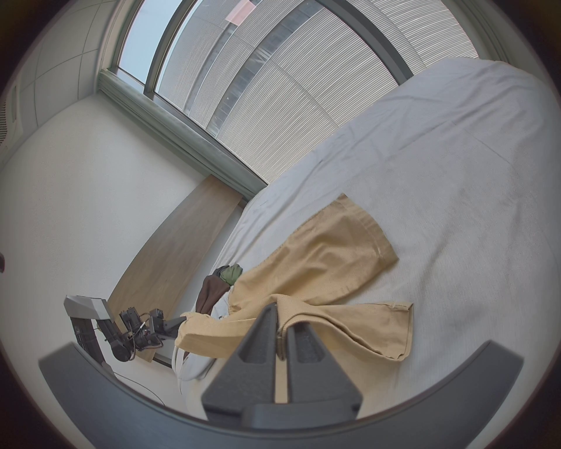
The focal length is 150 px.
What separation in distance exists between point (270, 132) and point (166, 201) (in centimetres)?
100.3

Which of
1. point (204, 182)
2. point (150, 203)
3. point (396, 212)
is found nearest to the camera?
point (396, 212)

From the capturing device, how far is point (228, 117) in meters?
1.072

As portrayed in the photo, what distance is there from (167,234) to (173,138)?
34.31 inches

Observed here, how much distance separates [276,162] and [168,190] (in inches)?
37.66

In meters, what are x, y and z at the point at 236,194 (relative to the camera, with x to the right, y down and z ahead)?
(-0.422, -0.294, 1.443)

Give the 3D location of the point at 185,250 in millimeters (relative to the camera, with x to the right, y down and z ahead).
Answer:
(-667, 181, 954)

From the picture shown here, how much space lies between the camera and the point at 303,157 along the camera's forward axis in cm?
98.8

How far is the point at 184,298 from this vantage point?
831 mm

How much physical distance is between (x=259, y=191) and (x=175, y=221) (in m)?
0.763

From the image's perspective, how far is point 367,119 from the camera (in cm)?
56.1

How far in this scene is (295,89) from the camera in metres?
0.823

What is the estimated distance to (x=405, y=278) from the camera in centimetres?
15.5

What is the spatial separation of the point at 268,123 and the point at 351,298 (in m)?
1.237

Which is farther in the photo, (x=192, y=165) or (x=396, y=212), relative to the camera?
(x=192, y=165)

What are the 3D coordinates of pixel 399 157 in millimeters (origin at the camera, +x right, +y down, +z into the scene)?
(283, -158, 281)

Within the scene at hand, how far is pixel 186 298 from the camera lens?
0.840 meters

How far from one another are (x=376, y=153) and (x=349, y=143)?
22.5 cm

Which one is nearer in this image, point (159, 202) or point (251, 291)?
point (251, 291)

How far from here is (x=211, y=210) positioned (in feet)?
3.991

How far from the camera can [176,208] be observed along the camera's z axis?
1.032 m

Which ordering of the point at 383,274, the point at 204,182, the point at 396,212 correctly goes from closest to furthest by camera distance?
1. the point at 383,274
2. the point at 396,212
3. the point at 204,182

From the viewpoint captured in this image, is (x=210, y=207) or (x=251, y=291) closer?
(x=251, y=291)
